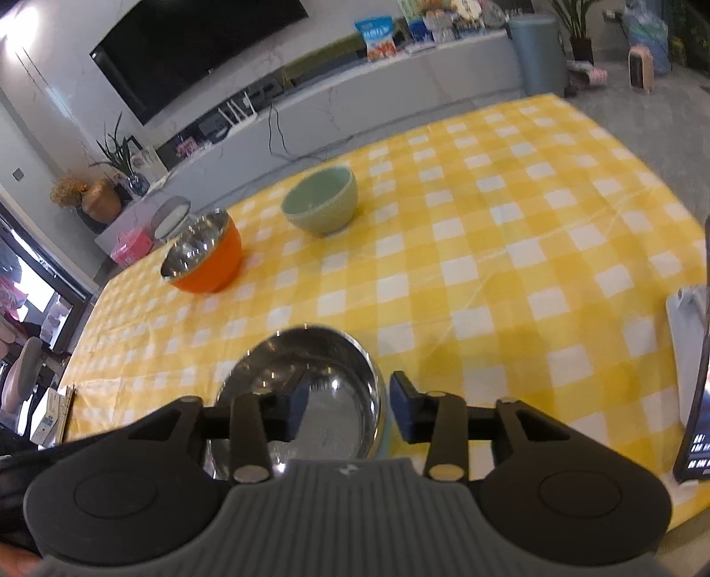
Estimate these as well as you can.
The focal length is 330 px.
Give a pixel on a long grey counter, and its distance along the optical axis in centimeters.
(400, 80), 129.5 centimeters
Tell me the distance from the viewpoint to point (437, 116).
132.5 centimeters
